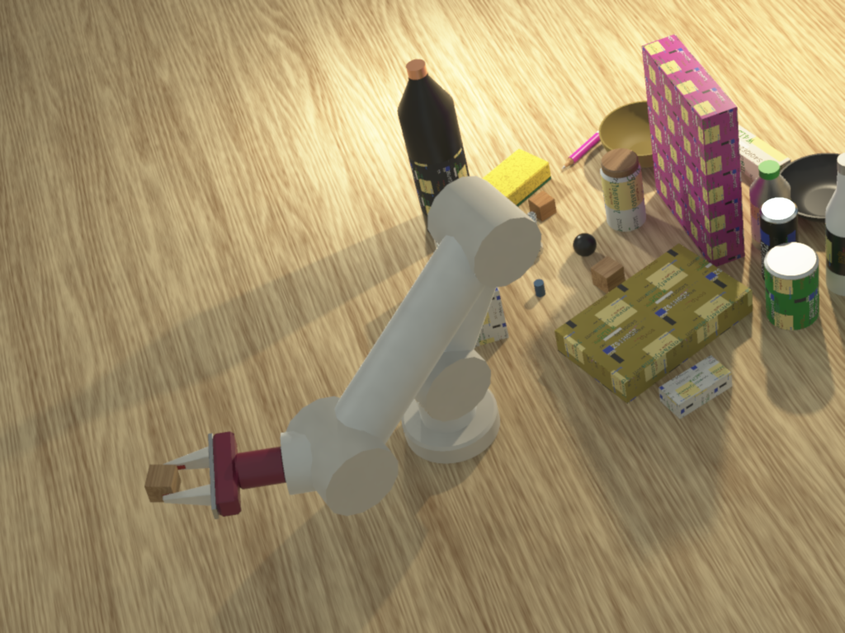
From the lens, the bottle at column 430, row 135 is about 7 feet away.
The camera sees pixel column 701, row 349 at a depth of 7 feet.
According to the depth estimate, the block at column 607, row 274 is 7 feet from the camera.
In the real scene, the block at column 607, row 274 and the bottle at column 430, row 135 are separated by 1 foot, point to point.
